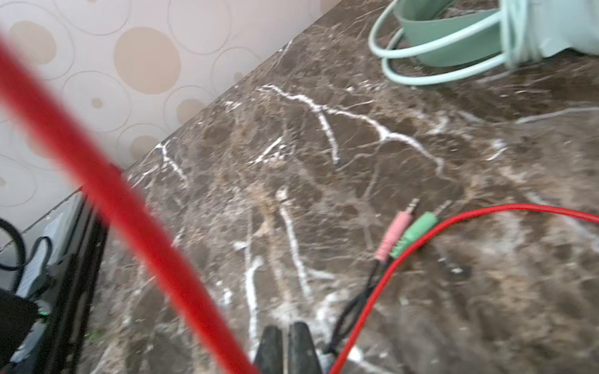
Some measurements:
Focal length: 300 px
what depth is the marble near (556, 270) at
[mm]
roughly 150 mm
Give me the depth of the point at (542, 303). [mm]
roughly 145 mm
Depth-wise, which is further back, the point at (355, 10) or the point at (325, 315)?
the point at (355, 10)
